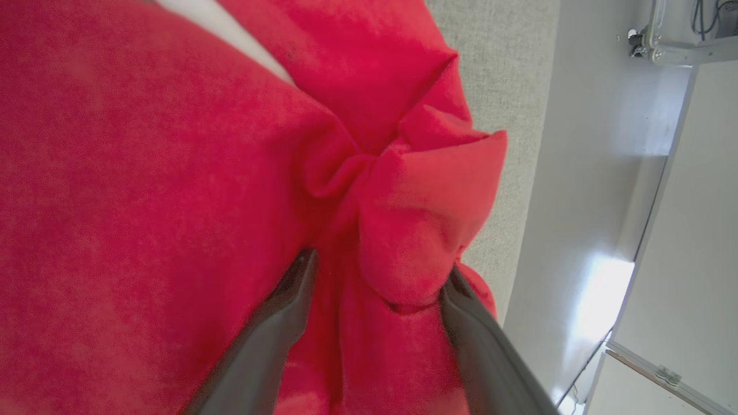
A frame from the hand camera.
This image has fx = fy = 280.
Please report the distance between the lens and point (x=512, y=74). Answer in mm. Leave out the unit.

166

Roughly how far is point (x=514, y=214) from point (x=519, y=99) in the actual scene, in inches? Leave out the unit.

3.2

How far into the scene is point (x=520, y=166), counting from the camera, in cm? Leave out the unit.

19.1

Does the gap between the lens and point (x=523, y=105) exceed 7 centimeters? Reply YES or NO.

YES

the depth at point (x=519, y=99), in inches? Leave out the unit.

6.8

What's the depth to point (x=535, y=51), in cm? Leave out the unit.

17.3

